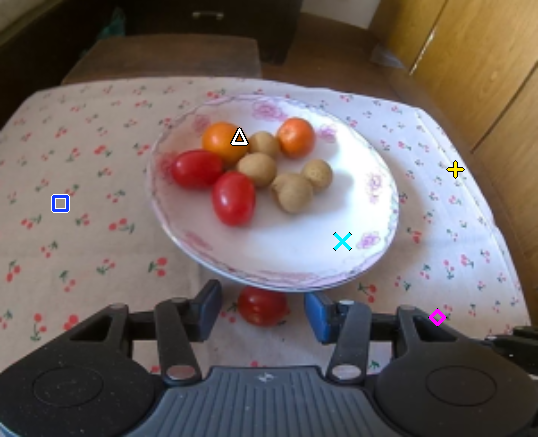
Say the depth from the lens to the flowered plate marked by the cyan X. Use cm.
Approximately 19.5cm.
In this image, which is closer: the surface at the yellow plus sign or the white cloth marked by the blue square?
The white cloth marked by the blue square is closer to the camera.
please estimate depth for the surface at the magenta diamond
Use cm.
Its depth is about 18.4cm.
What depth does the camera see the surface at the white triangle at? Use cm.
20.4cm.
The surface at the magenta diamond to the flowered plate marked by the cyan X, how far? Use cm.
Looks like 10.4cm.
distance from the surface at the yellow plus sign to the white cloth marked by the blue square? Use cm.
Roughly 41.6cm in a straight line.
